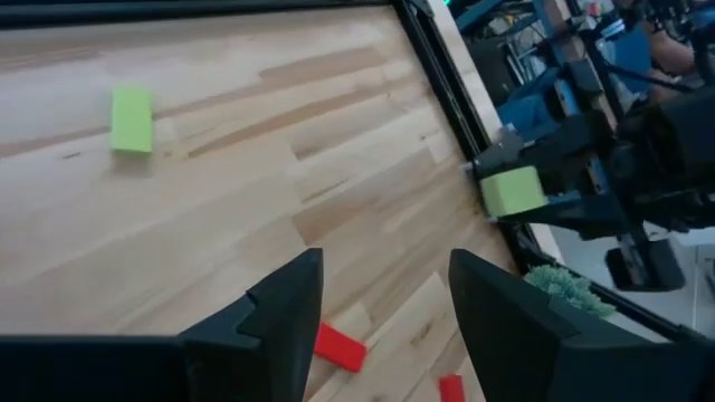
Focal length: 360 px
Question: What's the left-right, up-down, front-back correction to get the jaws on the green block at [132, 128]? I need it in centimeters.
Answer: 20.7 to the left, 1.1 up, 21.5 forward

